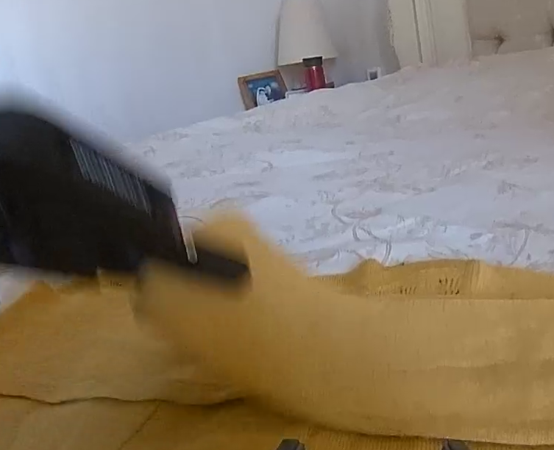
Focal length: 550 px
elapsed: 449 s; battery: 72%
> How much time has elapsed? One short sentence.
The elapsed time is 449 s.
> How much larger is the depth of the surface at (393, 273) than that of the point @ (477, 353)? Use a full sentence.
Taking the point @ (477, 353) as the reference, the surface at (393, 273) is farther away by 3.9 in.
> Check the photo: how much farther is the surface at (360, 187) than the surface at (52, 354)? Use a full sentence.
The extra depth of the surface at (360, 187) over the surface at (52, 354) is 8.3 in.
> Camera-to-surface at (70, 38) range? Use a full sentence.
The surface at (70, 38) lies at roughly 61.2 in from the camera.
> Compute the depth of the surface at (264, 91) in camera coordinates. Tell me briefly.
The surface at (264, 91) is at a depth of 74.0 in.
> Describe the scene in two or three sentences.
A bed with a pale patterned cover fills much of the view, with a mustard-yellow cloth in the foreground. A blurred black object, seemingly a gripper or tool, is at the left against the cloth. Behind the bed are a lamp, a framed picture and a red object near a pale wall.
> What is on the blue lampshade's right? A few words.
The lampshade is cream, not blue.
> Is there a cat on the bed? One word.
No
